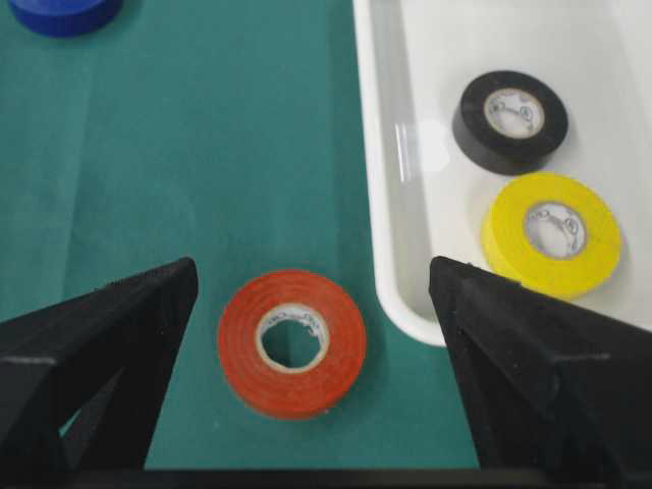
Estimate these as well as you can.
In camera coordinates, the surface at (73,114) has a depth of 39.0 centimeters.
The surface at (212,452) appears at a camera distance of 31.5 centimeters.
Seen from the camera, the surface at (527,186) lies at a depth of 37.7 centimeters.
